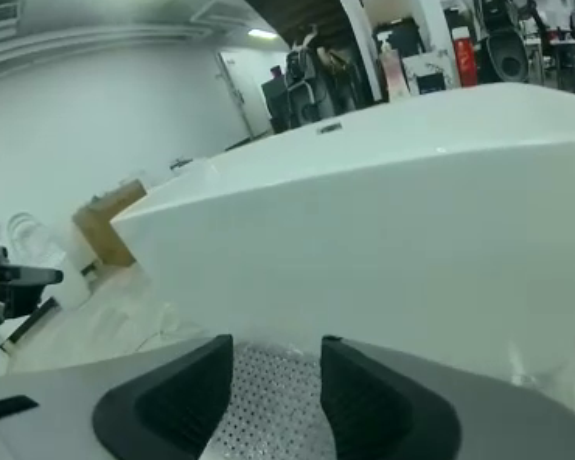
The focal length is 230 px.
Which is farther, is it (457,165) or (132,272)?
(132,272)

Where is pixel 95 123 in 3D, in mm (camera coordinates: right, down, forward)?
(-2358, -1295, 2222)

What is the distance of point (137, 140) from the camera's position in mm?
2732

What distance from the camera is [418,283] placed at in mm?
378

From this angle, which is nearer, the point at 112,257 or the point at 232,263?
the point at 232,263

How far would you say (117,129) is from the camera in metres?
2.48

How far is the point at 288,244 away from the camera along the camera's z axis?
450 millimetres

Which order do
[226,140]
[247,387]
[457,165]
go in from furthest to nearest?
[226,140]
[247,387]
[457,165]

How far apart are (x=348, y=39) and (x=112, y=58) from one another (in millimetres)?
3443

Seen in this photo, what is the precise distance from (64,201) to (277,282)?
284.4 cm

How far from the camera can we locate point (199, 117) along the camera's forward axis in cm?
365.0

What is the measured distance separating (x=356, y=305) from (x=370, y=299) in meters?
0.04

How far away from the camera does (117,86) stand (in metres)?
2.40

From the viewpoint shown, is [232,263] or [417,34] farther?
[417,34]

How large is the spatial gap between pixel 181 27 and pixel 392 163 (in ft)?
14.04

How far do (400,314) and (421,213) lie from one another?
0.24 m

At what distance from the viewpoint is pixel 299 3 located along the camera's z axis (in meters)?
2.80

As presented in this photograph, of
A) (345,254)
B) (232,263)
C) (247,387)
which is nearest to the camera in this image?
(345,254)

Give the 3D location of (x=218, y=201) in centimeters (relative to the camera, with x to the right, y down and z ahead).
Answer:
(-13.8, -5.7, 45.4)

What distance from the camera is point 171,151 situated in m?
3.22

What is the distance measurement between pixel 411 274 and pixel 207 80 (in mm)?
4760

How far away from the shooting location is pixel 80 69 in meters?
1.94

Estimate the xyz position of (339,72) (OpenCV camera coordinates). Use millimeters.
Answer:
(642, -1896, 2467)
